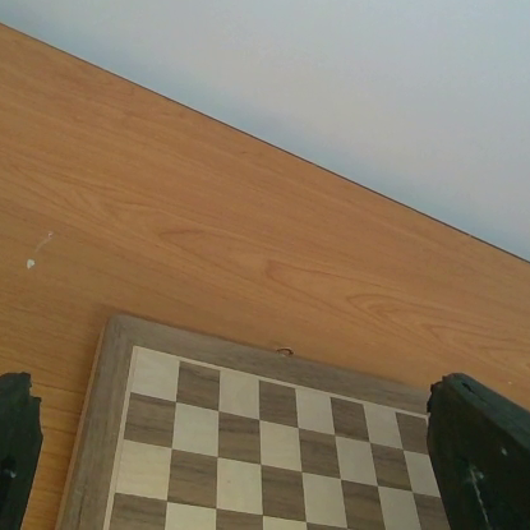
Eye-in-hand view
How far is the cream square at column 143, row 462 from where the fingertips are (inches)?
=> around 9.0 in
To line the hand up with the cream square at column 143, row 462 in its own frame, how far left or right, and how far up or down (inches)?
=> 2.1 in left, then 7.0 in down
